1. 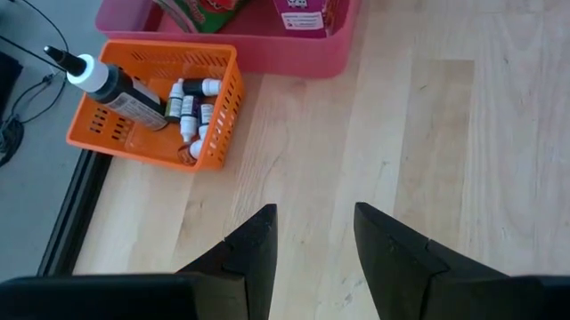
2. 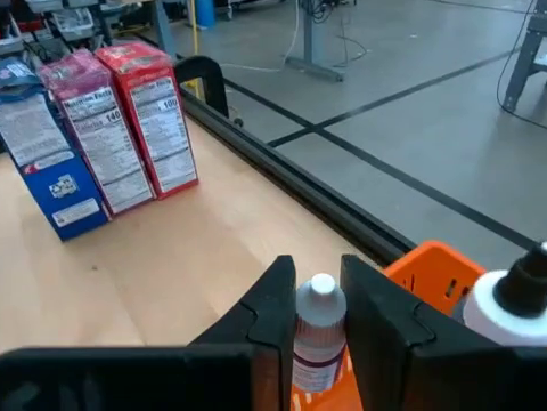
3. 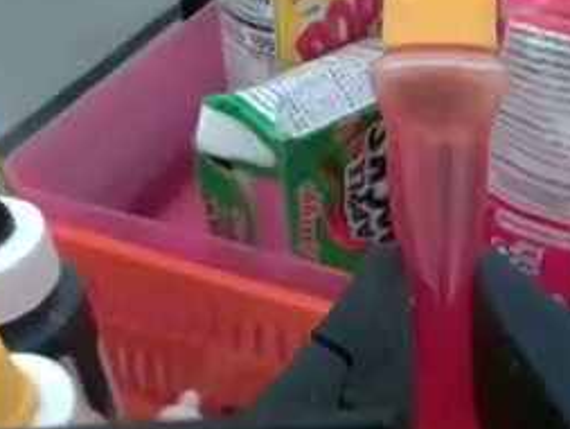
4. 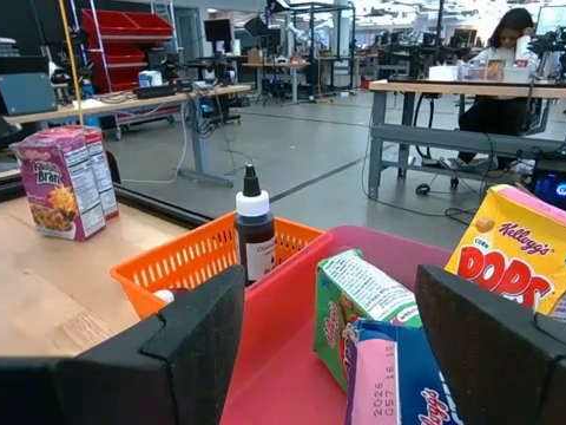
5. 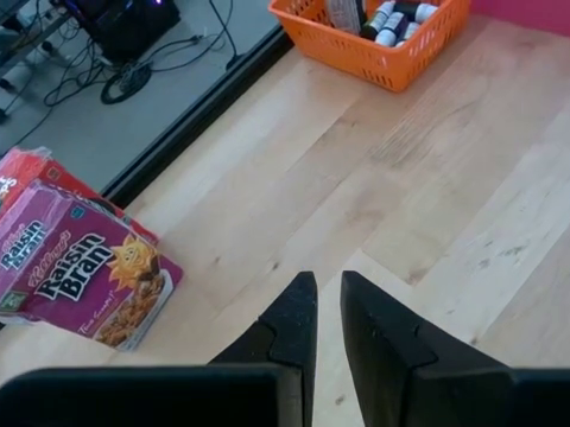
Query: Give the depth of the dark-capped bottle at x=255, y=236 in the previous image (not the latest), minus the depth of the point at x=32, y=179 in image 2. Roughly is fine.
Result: 52 mm
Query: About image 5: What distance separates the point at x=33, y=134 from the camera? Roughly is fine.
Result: 2196 mm
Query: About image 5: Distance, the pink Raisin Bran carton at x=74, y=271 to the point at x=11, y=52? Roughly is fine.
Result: 2701 mm
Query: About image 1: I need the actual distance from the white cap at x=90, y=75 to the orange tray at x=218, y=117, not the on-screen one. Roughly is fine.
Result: 103 mm
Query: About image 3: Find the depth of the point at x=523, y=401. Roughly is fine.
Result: 70 mm
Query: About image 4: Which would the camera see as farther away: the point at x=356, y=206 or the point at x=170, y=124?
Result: the point at x=170, y=124
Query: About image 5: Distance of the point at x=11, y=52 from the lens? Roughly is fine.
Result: 2265 mm
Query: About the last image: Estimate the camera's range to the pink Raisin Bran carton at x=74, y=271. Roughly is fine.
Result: 234 mm
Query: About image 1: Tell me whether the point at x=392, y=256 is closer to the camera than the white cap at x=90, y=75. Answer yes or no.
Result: yes
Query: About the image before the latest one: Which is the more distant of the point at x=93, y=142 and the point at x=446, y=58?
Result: the point at x=446, y=58
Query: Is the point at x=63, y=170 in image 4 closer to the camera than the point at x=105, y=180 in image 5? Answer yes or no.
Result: yes
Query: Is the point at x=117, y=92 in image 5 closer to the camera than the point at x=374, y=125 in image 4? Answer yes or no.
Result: yes
